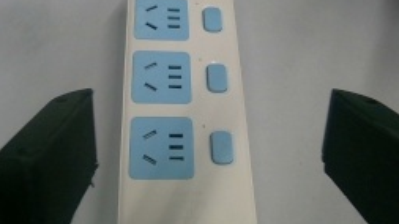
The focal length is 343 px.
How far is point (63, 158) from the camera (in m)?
0.08
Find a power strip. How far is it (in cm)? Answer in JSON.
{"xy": [188, 114], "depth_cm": 19.0}
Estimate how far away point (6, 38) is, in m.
0.23
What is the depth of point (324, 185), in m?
0.21
